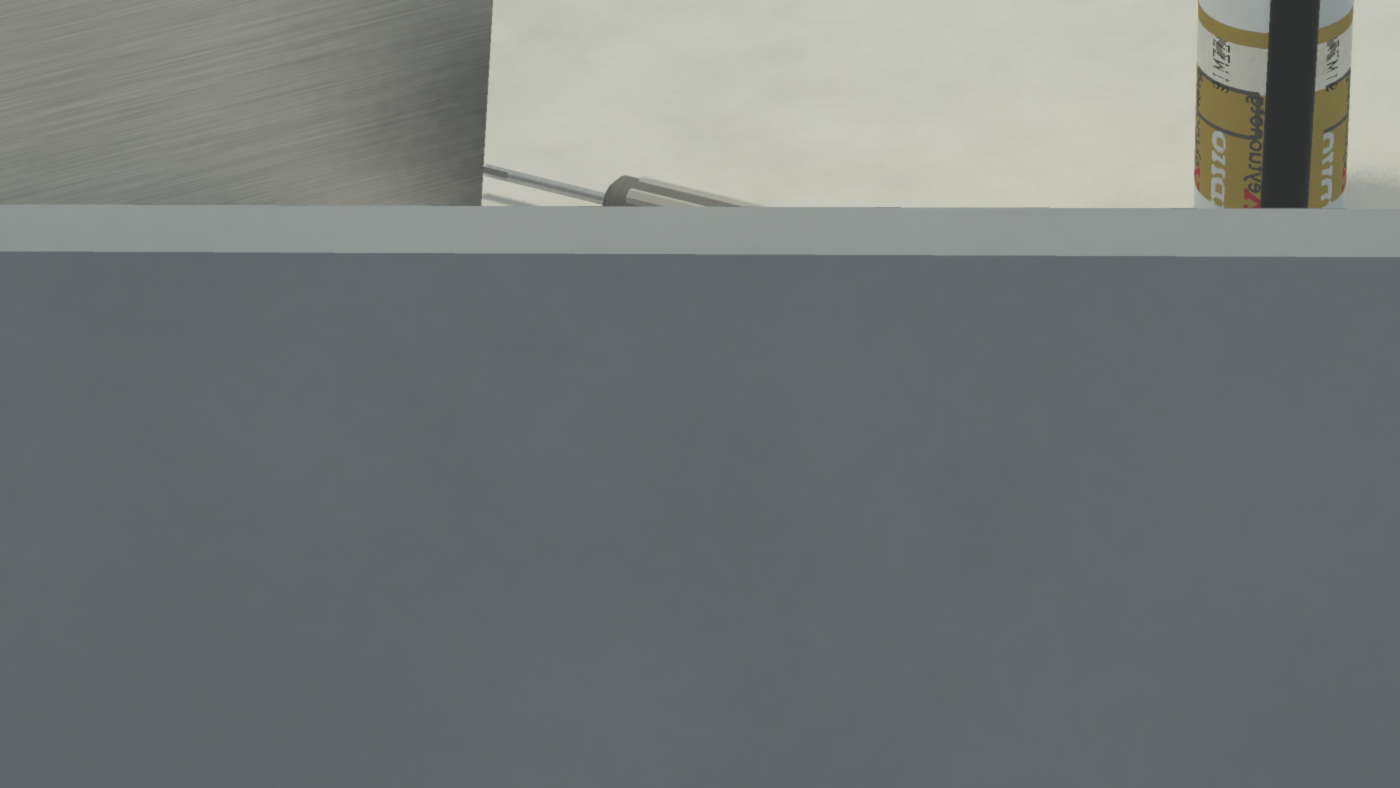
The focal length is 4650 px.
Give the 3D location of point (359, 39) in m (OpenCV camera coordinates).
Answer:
(-0.099, -0.103, 1.353)

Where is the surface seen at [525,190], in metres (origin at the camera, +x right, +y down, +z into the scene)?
(-0.059, -0.069, 1.574)

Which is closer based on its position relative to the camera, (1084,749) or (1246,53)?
(1084,749)

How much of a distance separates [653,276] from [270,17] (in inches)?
16.81

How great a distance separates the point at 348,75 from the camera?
1.360m

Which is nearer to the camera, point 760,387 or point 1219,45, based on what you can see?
point 760,387

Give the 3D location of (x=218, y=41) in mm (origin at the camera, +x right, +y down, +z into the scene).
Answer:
(-138, -101, 1329)

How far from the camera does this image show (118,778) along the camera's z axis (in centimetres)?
100.1

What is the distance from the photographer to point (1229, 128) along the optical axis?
149.9 cm

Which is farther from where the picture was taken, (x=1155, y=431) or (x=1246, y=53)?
(x=1246, y=53)

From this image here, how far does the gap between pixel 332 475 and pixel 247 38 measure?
397 millimetres

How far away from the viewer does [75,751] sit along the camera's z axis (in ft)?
3.276

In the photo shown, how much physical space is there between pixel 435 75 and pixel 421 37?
1.7cm

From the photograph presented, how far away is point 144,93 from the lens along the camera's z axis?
1.329 metres

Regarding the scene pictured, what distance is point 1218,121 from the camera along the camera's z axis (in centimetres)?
150.2

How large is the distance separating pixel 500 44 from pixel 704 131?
10.3 cm

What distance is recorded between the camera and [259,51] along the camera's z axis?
1.338 metres

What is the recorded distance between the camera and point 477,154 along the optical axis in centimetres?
140.6

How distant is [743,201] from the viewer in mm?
1519

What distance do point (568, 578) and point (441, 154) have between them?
44.9 centimetres

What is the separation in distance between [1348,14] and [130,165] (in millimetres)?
402
